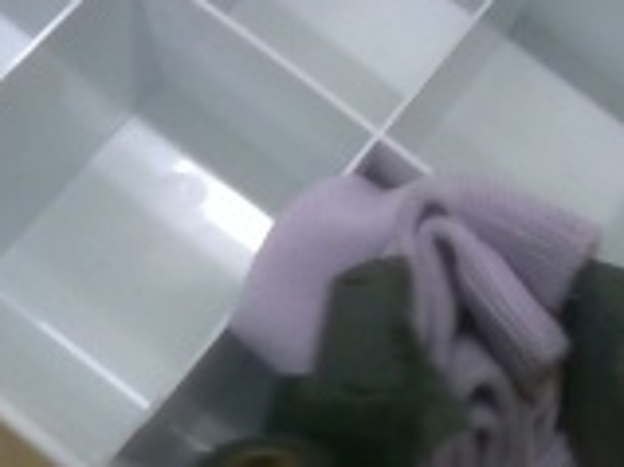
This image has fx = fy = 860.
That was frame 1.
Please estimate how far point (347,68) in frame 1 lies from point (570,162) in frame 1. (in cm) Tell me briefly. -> Looks like 6.4 cm.
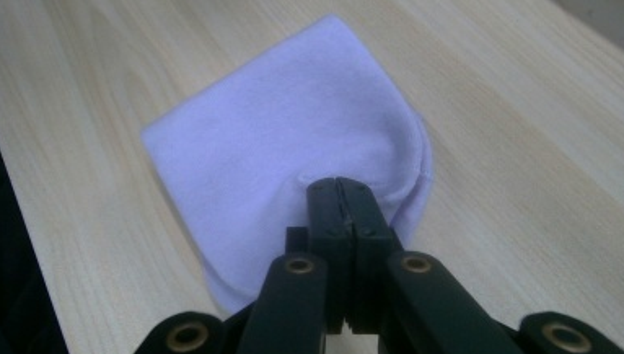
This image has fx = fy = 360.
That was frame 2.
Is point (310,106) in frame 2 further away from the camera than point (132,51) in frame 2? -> no
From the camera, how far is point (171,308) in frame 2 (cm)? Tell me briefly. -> It's 12.5 cm away.
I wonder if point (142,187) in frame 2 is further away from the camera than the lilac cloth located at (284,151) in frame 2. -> yes
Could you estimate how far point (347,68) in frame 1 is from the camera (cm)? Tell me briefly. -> 22.8 cm or so.
